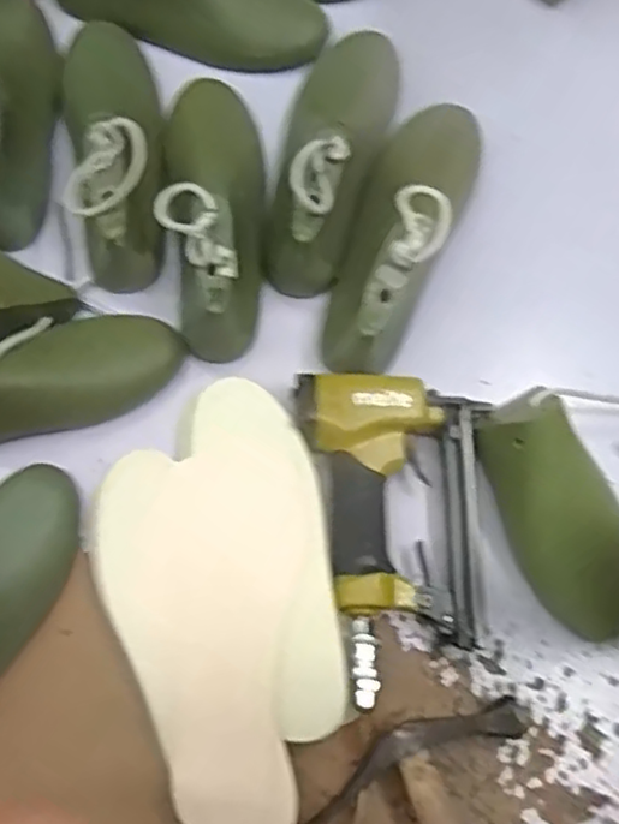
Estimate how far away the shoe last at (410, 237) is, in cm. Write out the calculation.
Edges: (456, 104), (330, 372)
Actual span ≈ 22.6 cm
Apparent span = √((456 − 330)² + (372 − 104)²) = 296 px
Focal length ≈ 800 px
Distance = focal length × actual span / apparent span = 800 × 22.6 / 296 = 61.1 cm
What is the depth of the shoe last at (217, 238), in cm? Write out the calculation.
Edges: (212, 79), (212, 363)
Actual span ≈ 22.0 cm
Apparent span = 363 − 79 = 284 px
Distance = focal length × actual span / apparent span = 800 × 22.0 / 284 = 62.0 cm
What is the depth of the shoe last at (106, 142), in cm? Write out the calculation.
Edges: (108, 23), (120, 293)
Actual span ≈ 21.8 cm
Apparent span = √((120 − 108)² + (293 − 23)²) = 270 px
Distance = focal length × actual span / apparent span = 800 × 21.8 / 270 = 64.6 cm
